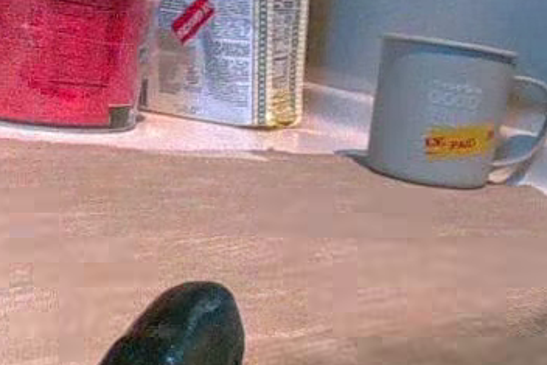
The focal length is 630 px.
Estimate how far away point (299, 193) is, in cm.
29.8
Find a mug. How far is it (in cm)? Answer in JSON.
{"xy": [442, 95], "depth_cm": 35.4}
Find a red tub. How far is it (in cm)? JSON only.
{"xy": [41, 44], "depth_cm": 35.3}
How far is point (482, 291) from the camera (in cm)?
20.6
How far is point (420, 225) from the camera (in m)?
0.276
